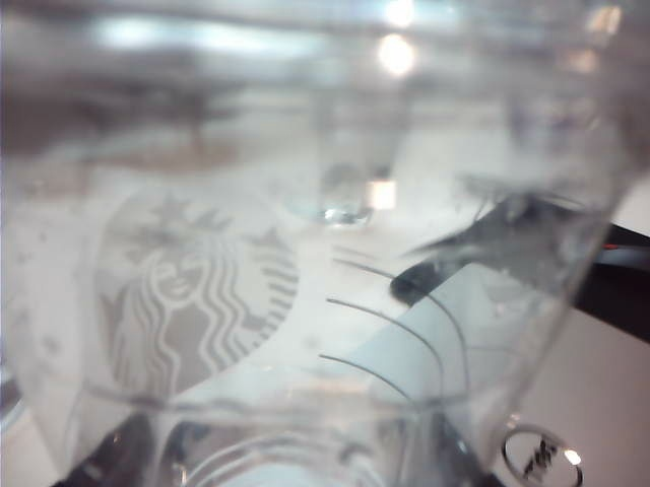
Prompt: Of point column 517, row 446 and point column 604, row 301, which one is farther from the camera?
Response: point column 604, row 301

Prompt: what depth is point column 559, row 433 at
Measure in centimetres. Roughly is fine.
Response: about 25 cm

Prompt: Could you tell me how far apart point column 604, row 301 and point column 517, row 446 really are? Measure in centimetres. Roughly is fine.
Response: about 24 cm

